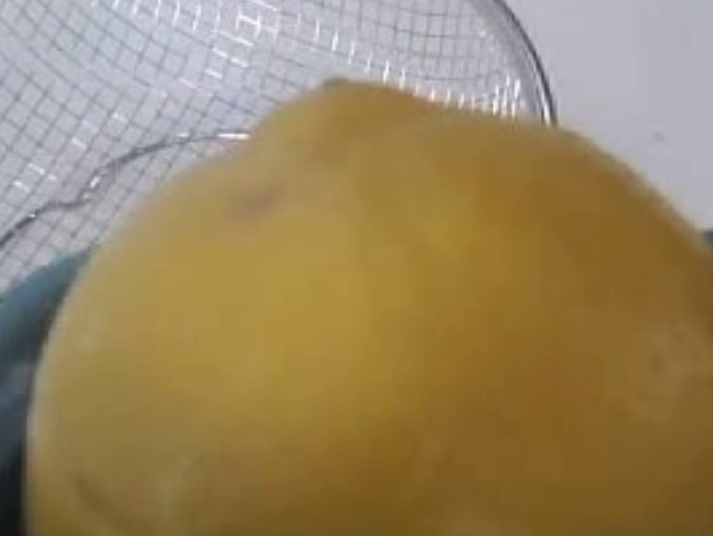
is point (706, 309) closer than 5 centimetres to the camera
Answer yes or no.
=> no
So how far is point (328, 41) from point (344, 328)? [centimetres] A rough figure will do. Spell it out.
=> thirty centimetres
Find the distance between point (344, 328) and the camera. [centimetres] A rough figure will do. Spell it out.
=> nine centimetres
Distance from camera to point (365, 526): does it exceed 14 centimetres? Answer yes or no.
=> no
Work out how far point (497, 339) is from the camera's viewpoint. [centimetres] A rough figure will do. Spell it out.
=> nine centimetres
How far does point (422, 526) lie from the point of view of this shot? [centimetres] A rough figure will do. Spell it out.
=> eight centimetres
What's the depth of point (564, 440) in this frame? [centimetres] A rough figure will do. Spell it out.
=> nine centimetres
